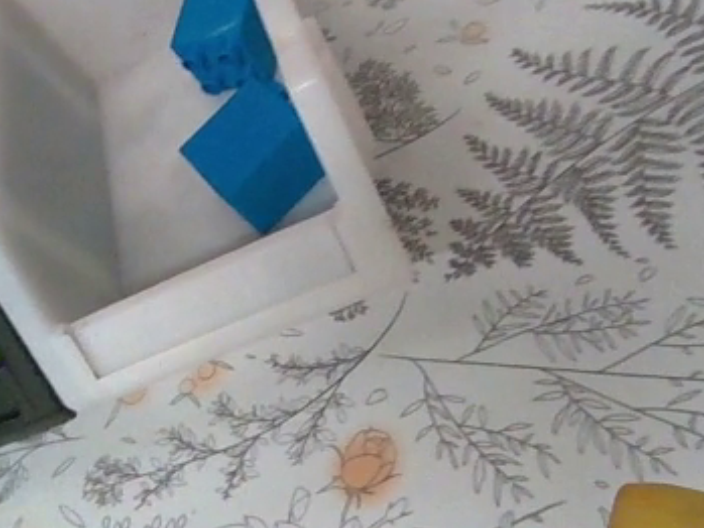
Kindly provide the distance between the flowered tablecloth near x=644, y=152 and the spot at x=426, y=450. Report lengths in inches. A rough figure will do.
I'd say 4 inches.
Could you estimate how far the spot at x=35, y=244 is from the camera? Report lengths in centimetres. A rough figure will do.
25 centimetres or so.
